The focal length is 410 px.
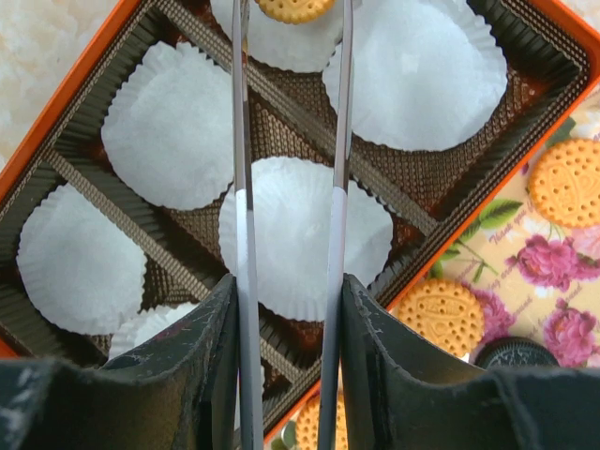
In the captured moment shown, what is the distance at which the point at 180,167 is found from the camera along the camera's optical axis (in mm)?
256

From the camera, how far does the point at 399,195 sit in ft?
0.65

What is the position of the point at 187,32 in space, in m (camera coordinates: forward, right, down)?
(0.212, -0.058, -0.101)

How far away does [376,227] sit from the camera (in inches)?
9.24

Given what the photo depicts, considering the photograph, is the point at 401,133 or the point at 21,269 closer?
the point at 401,133

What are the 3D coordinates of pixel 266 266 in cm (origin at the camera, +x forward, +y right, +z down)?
(24.8, -2.0, 2.5)

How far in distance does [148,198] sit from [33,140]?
67 millimetres

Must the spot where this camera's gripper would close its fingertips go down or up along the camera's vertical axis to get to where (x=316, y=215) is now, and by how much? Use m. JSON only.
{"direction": "up", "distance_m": 0.027}

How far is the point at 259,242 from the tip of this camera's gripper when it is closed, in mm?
103

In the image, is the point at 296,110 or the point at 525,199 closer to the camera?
the point at 296,110

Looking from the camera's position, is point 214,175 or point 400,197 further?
point 214,175

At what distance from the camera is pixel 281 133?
0.796ft

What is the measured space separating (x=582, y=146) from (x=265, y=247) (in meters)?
0.18

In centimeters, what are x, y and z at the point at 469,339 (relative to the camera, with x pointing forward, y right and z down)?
(22.6, 9.6, 6.5)

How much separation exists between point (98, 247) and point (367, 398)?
0.764ft

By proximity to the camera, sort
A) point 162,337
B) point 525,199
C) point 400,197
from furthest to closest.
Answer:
point 525,199 > point 400,197 > point 162,337

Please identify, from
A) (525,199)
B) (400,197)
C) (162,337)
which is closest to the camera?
(162,337)

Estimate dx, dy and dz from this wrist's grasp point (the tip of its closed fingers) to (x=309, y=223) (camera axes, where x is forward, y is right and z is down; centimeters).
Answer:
(9.7, 0.8, -2.2)

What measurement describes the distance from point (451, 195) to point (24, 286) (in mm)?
276

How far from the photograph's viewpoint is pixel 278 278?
0.25 meters

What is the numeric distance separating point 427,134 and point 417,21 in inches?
2.45

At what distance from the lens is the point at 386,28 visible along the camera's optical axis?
22.7 centimetres

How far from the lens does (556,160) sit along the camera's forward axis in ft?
0.70

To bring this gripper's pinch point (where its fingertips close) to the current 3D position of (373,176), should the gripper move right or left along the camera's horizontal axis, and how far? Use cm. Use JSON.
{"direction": "right", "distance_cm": 3.9}

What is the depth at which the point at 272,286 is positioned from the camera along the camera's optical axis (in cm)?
24.6

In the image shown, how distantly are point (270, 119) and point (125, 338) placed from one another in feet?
0.54

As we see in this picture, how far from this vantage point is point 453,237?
0.603 ft
